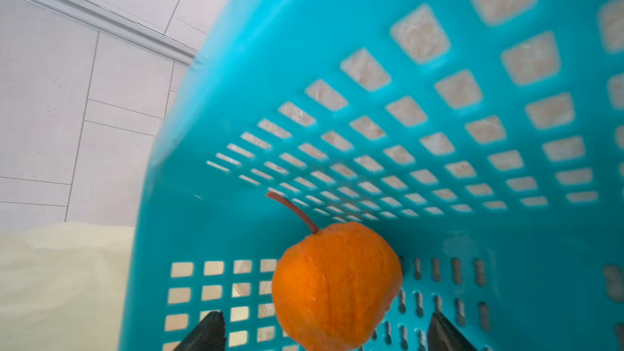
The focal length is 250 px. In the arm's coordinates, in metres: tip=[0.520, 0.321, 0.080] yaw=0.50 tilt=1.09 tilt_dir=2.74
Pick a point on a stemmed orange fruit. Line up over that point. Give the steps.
Stemmed orange fruit: pixel (336, 292)
Where the gripper would land: (342, 320)
Gap right in the image ≈ -0.001 m
Gap up in the image ≈ 0.009 m
Image right, in the arm's axes = (cos(yaw), sin(yaw)) = (cos(0.50), sin(0.50)) = (0.878, 0.479)
Image up, in the arm's axes = (-sin(yaw), cos(yaw)) = (-0.479, 0.878)
Move = gap right × image right + gap up × image up = -0.001 × (0.878, 0.479) + 0.009 × (-0.479, 0.878) = (-0.005, 0.007) m
Goal = tip + move = (0.520, 0.321) + (-0.005, 0.007) = (0.515, 0.328) m
Length of the move = √((-0.005)² + 0.007²) = 0.009 m
Lined up to begin with (within 0.02 m)? 0.009 < 0.02, so yes
